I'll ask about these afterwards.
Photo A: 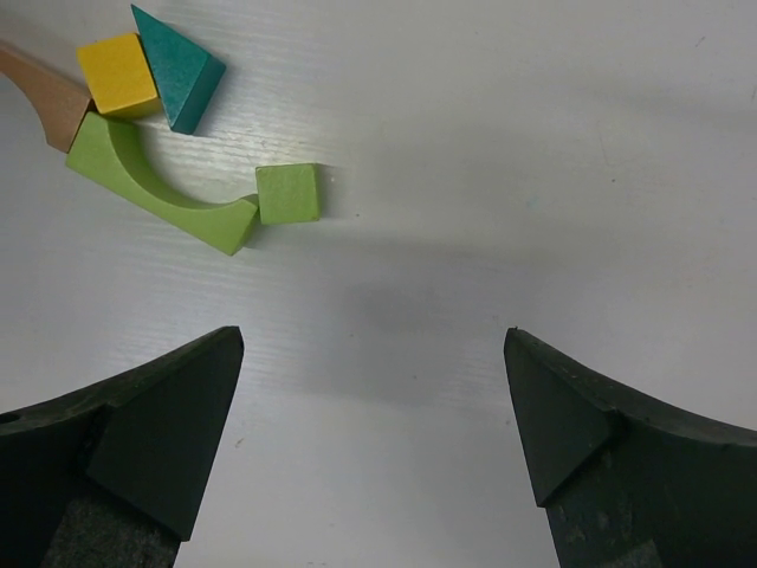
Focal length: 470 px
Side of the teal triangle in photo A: left.
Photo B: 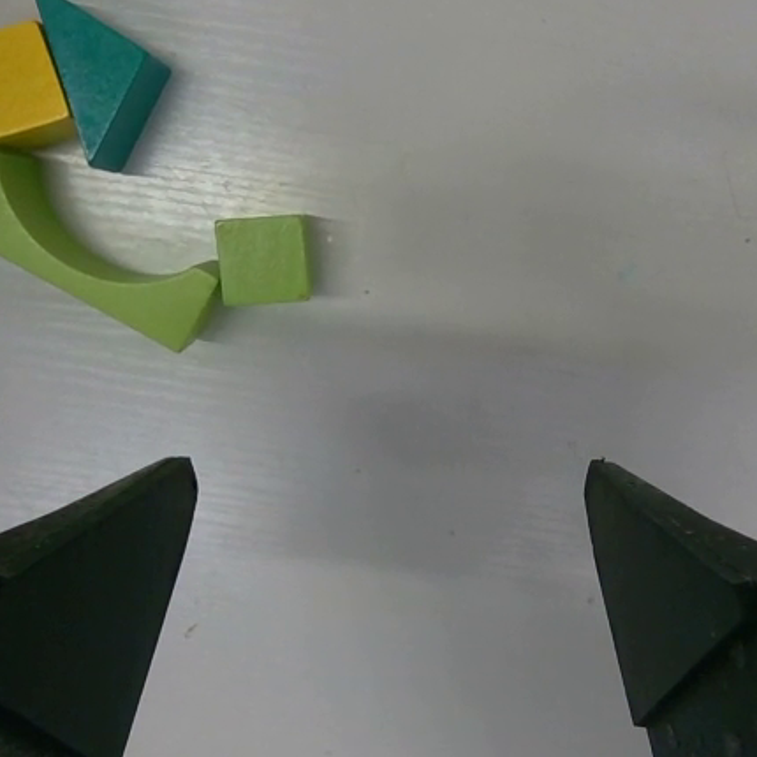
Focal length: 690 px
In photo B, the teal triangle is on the left.
